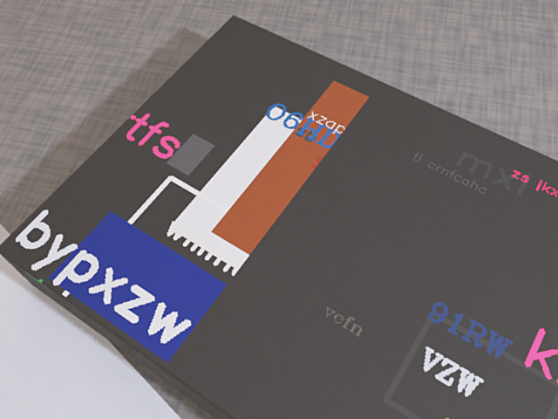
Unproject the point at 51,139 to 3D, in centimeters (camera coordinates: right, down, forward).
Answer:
(-11.0, -3.4, 26.8)

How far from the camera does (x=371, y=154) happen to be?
218 mm

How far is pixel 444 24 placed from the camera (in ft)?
1.00

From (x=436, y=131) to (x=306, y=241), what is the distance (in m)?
0.07

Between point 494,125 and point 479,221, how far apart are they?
0.280 ft

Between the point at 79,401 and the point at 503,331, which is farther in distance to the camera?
the point at 79,401

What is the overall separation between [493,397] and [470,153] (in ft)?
0.30

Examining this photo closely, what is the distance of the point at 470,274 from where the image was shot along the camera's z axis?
19.1 cm

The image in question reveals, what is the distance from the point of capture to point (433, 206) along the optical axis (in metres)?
0.20

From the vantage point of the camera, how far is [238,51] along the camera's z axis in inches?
9.77

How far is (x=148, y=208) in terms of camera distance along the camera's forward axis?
0.21m

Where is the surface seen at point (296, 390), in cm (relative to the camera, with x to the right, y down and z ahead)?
(0.6, 5.6, 17.2)

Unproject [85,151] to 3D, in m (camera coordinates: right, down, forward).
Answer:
(-0.093, -0.028, 0.264)

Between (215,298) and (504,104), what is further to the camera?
(504,104)

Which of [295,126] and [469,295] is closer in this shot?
[469,295]

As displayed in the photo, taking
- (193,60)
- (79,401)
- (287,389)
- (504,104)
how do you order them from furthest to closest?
(504,104), (193,60), (79,401), (287,389)

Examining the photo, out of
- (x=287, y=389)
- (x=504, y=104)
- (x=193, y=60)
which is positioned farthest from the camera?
(x=504, y=104)

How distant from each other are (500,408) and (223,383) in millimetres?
85

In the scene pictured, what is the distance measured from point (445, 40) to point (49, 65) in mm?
211

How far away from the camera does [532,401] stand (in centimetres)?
16.9

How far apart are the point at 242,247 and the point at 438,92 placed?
14.3 centimetres

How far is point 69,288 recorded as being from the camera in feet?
0.63

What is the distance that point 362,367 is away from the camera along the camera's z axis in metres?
0.18
